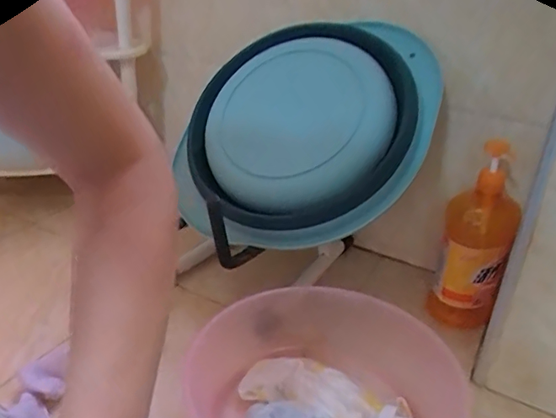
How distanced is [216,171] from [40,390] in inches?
13.81

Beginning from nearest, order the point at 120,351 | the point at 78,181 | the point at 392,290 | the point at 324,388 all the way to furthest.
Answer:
the point at 120,351, the point at 78,181, the point at 324,388, the point at 392,290

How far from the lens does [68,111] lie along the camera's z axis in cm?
34.4

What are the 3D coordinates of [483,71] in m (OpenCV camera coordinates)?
(0.263, -0.176, 0.661)

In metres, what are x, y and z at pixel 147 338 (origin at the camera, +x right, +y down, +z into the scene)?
(-0.079, 0.078, 0.313)

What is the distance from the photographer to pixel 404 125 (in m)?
0.674

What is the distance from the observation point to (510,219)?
2.364ft

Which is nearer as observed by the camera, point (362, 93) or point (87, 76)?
point (87, 76)

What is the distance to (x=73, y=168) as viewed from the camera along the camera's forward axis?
1.116 feet

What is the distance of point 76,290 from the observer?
1.052 ft

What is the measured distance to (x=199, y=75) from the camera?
0.959 metres

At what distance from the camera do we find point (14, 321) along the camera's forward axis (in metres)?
0.757

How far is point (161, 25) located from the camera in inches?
38.09

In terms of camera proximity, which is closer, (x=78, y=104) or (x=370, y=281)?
(x=78, y=104)

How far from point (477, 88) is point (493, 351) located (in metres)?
0.359

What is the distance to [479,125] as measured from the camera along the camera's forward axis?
2.335 ft

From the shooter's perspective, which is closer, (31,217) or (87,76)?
(87,76)

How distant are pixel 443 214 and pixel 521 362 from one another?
0.809 ft

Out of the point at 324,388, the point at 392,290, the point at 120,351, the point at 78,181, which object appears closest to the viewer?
the point at 120,351

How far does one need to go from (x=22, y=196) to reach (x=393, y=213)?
0.715 meters

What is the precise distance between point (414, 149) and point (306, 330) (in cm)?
27.8

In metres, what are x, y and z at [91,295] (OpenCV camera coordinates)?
(-0.112, 0.052, 0.310)

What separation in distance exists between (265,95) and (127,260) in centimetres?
51.1
